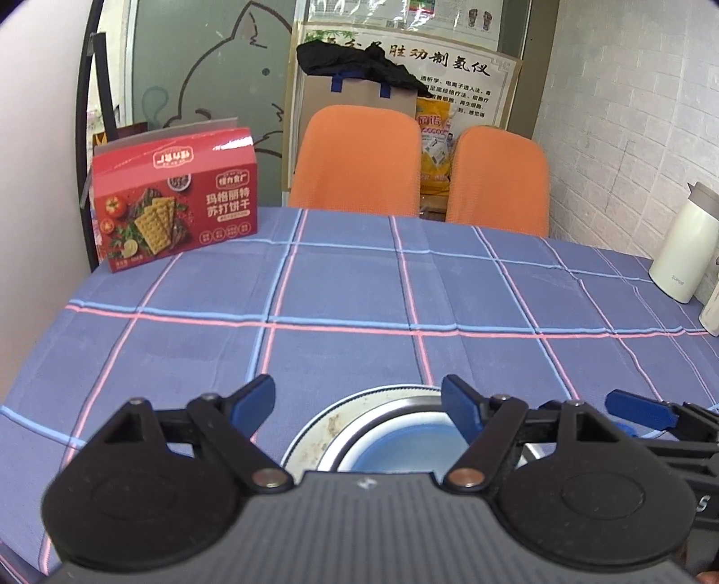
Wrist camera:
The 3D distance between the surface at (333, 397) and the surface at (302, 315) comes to 10.5 cm.
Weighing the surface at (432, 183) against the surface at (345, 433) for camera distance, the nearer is the surface at (345, 433).
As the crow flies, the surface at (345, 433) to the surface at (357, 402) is 3.7 cm.
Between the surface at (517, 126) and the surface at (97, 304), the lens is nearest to the surface at (97, 304).
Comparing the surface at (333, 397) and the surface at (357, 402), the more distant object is the surface at (333, 397).
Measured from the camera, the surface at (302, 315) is 33.9 cm away.
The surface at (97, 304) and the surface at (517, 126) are 159.7 cm apart.
